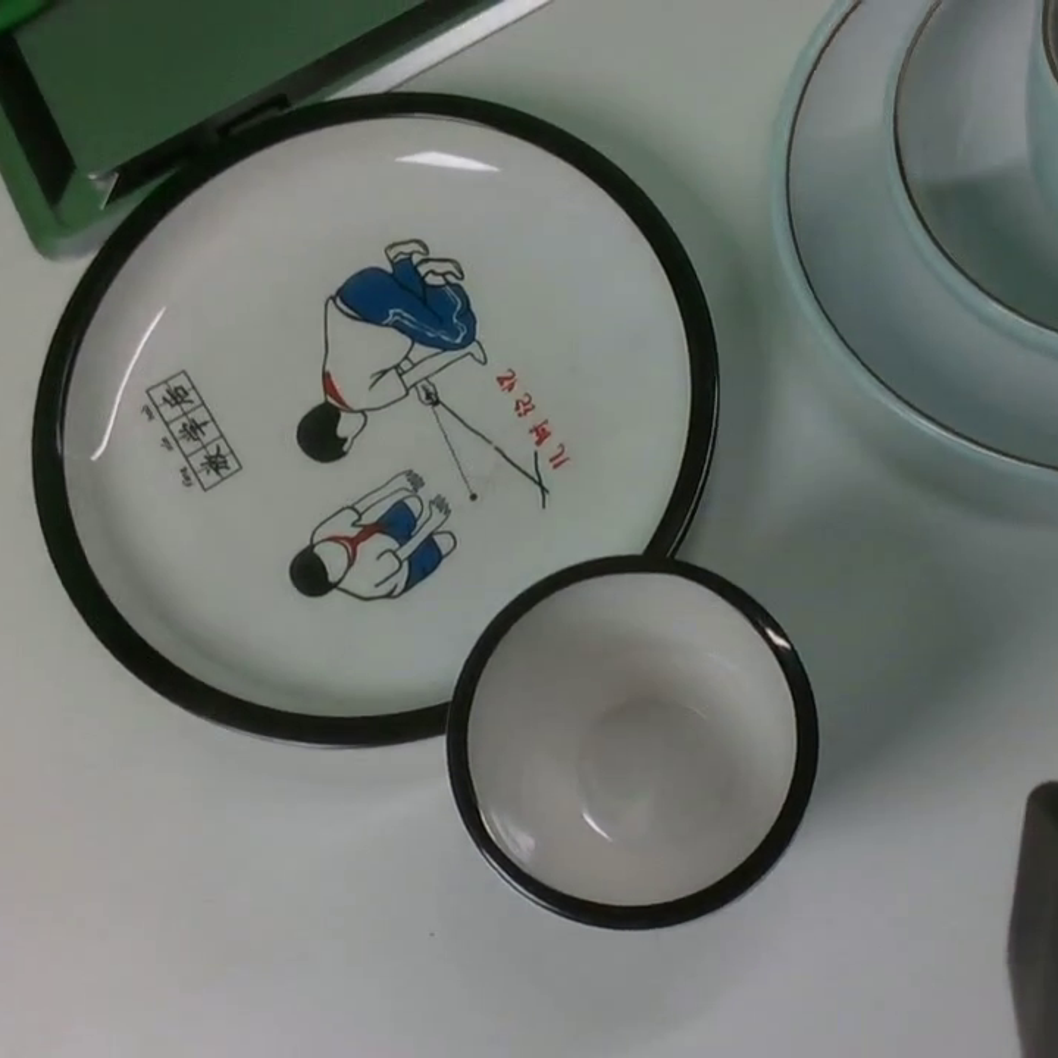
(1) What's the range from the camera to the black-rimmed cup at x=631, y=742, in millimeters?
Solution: 332 millimeters.
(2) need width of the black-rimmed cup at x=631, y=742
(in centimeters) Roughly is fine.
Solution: The black-rimmed cup at x=631, y=742: about 8 centimeters.
